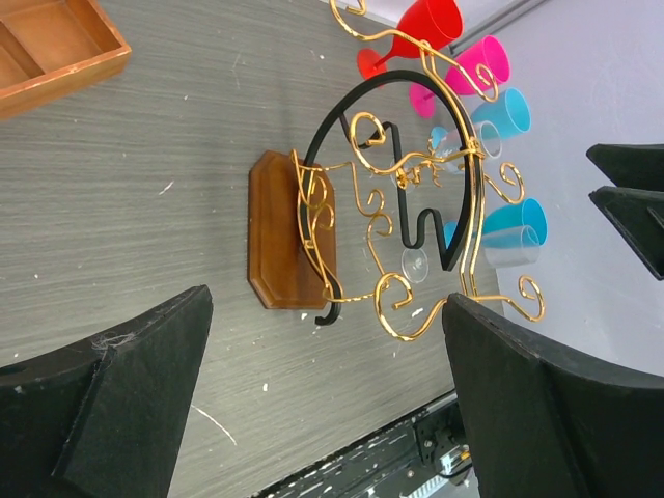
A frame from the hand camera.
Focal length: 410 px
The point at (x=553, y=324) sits 0.86m from the camera.
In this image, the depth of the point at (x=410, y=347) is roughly 0.68m.
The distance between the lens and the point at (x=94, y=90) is 0.44m.
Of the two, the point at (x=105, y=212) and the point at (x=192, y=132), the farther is the point at (x=192, y=132).
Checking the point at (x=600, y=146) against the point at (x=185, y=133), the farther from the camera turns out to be the point at (x=185, y=133).
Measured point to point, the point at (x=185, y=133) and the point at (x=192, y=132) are 0.01m apart.
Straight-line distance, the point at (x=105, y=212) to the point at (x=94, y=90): 0.14m.
